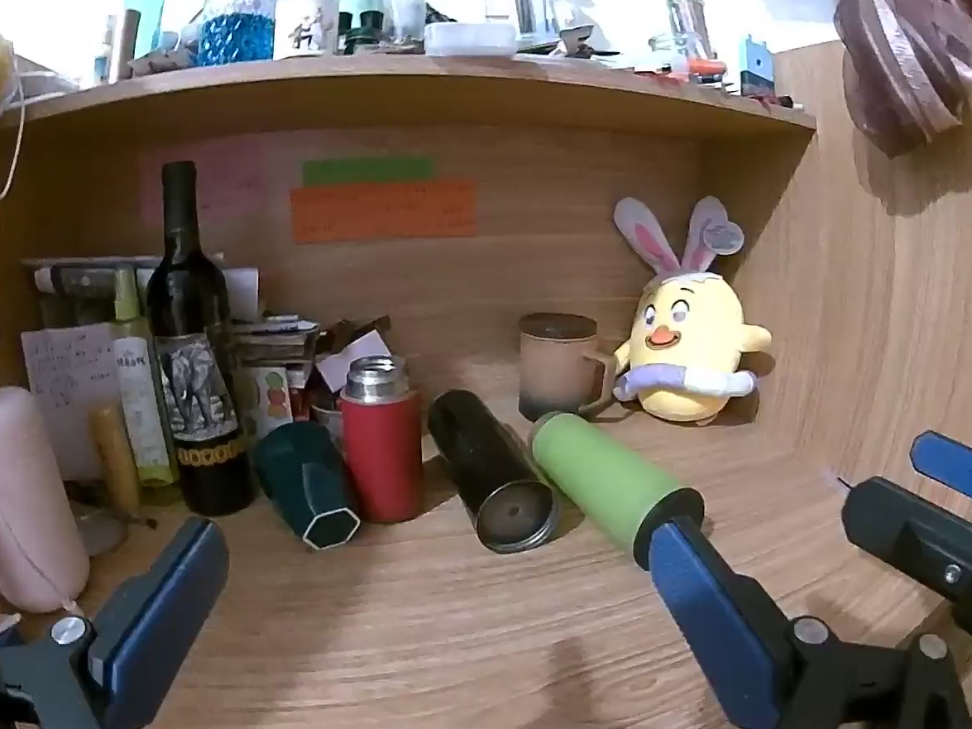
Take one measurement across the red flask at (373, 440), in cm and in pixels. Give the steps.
Physical size ≈ 5.9 cm
Opposite edges: (343, 442), (420, 437)
Size in pixels = √((420 - 343)² + (442 - 437)²) = 77 px
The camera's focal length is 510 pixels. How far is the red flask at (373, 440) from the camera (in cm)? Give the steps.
Depth = focal length × physical size / size in pixels = 510 × 5.9 / 77 = 39.1 cm
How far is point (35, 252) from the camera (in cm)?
36.0
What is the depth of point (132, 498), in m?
0.397
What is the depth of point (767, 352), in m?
0.514
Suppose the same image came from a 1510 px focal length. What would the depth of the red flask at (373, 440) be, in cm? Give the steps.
Depth = focal length × physical size / size in pixels = 1510 × 5.9 / 77 = 115.7 cm
